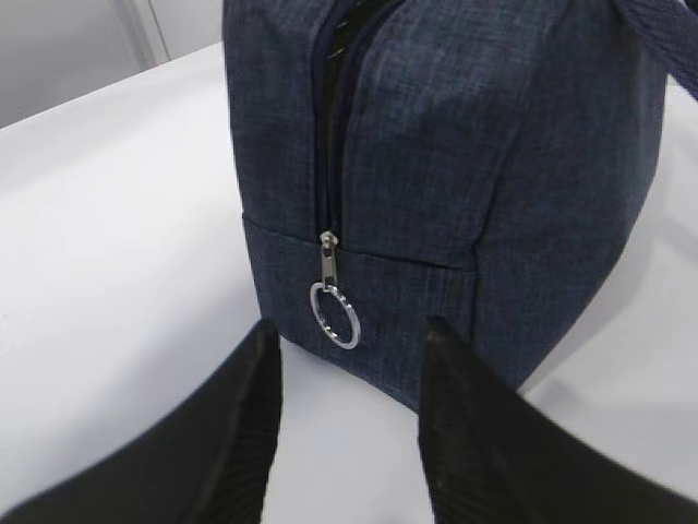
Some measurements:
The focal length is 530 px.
Between the black zipper at x=325, y=120 and pixel x=201, y=419, the greater distance from the camera belongs to the black zipper at x=325, y=120.
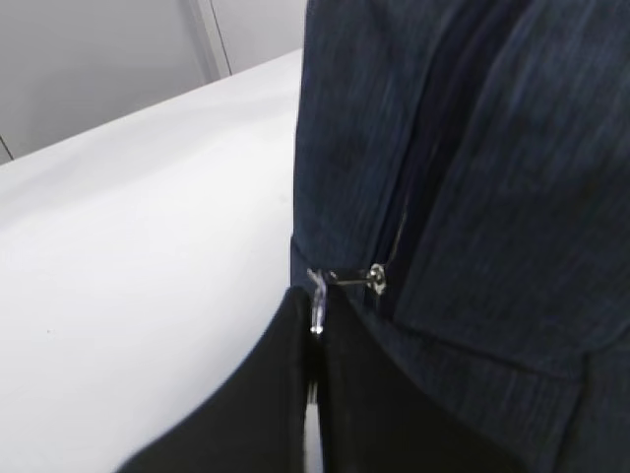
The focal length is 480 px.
Between pixel x=478, y=22 and pixel x=27, y=431, the greater distance from the camera belongs to pixel x=27, y=431.
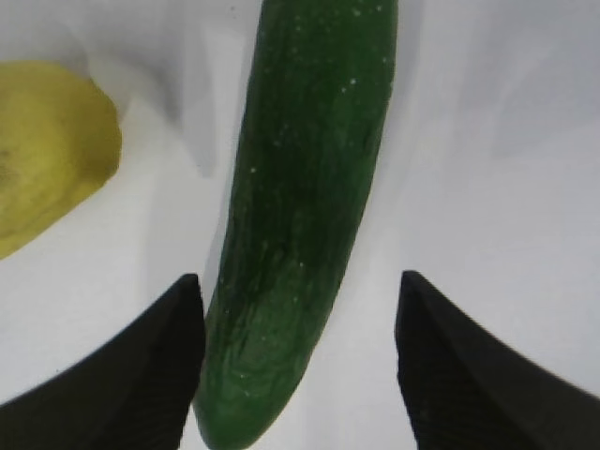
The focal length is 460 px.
Between pixel x=433, y=99 and the lemon at x=47, y=151, the greater distance from the camera belongs to pixel x=433, y=99.
